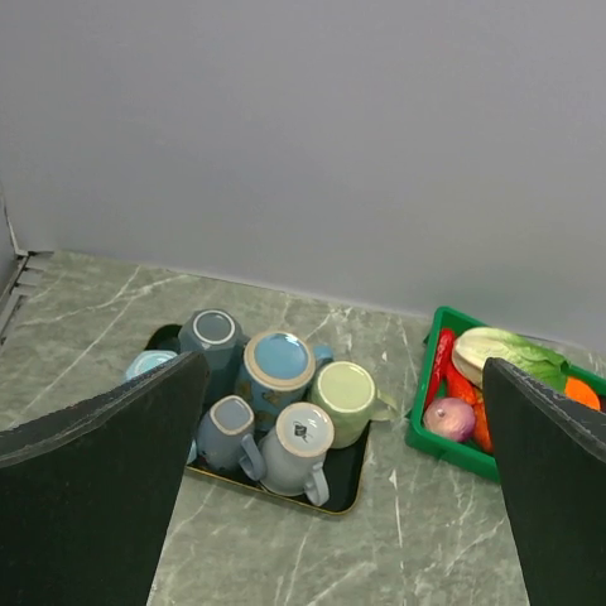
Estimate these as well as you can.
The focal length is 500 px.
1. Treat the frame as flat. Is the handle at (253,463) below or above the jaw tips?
Below.
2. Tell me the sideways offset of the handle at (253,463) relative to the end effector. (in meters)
0.117 m to the left.
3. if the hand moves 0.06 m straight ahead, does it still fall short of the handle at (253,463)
Yes.
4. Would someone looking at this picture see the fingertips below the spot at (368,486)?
No.
